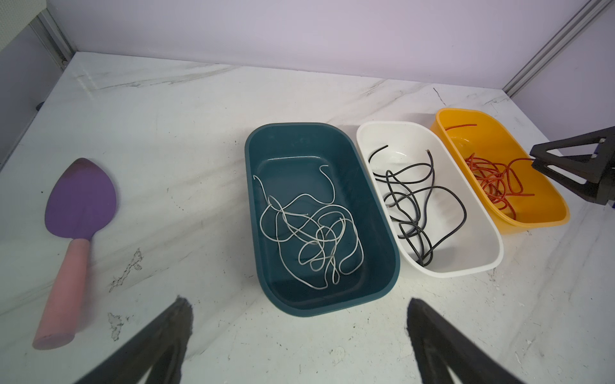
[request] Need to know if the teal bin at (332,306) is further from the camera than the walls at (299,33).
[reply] no
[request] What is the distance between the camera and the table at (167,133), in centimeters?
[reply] 36.0
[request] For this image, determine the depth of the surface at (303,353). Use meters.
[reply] 0.241
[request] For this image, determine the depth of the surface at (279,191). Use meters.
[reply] 0.336
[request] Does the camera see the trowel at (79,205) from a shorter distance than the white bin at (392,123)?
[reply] yes
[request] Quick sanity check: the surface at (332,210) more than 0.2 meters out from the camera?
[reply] yes
